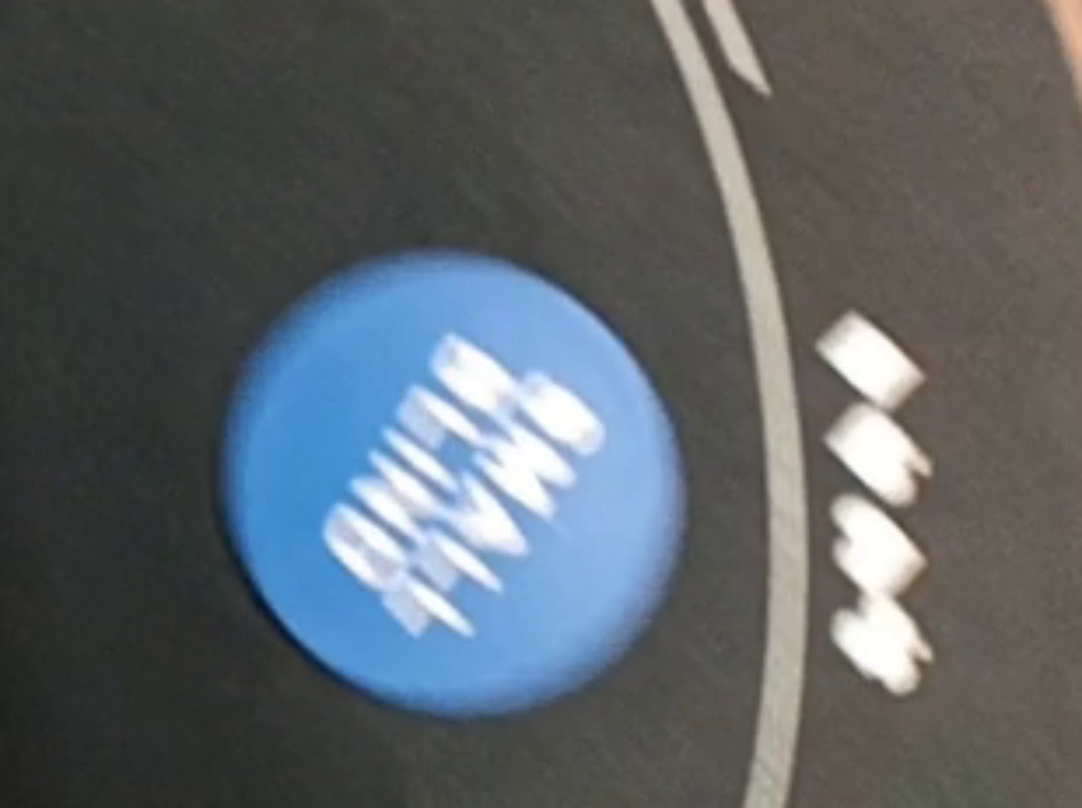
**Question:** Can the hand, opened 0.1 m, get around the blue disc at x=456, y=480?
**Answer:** Yes.

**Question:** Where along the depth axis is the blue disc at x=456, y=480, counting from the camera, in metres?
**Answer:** Roughly 0.127 m.

